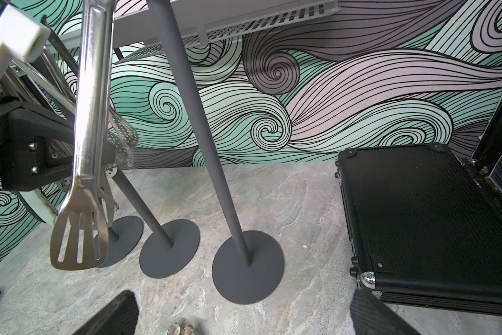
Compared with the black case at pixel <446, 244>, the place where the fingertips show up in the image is lower.
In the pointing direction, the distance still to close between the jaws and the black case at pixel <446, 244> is 0.183 m.
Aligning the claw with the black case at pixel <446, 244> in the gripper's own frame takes 0.299 m right and 0.136 m down.
